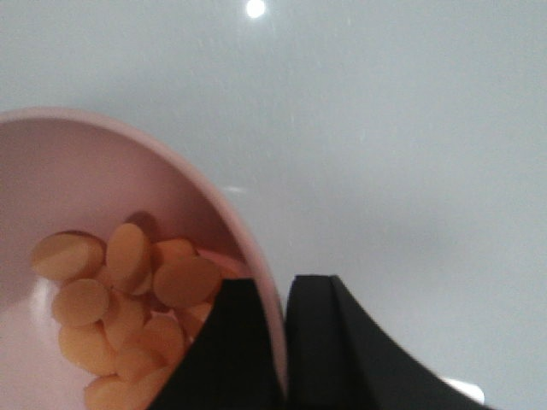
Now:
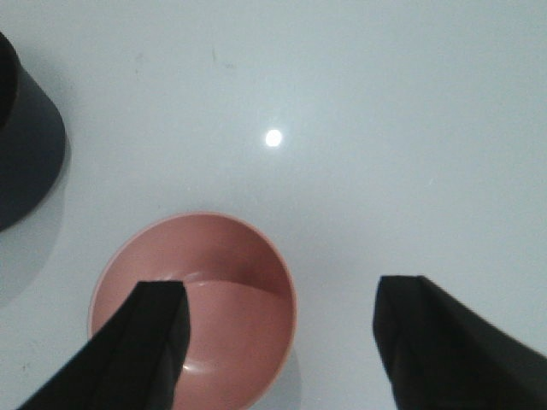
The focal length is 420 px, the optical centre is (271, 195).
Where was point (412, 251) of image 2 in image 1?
[544, 157]
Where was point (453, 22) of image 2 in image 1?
out of view
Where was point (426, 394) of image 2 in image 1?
on the gripper
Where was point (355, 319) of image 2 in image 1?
[466, 316]
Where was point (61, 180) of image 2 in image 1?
out of view
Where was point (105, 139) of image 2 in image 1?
out of view
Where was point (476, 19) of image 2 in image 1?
out of view
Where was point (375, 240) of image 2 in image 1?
[467, 157]
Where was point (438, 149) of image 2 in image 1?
out of view
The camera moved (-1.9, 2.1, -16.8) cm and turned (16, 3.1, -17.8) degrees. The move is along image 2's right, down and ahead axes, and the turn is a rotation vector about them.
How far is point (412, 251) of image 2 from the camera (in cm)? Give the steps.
In image 1: (544, 157)
Lens distortion: small
With the camera's turn undone = (544, 157) rotated by (-16, -3.1, 17.8) degrees = (504, 356)
Disparity in y = 356 - 251 = 105 px
Pixels from centre = 356 - 195 = 161 px
Depth = (focal length * move down - pixels from centre * move ahead) / disparity = (420 * 2.1 - 161 * (-16.8)) / 105 = (882 - (-2704.8)) / 105 = 3586.8 / 105 = 34.2 cm
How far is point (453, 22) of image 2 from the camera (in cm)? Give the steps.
In image 1: out of view, so can't triangulate
Depth ~ 43.7 cm
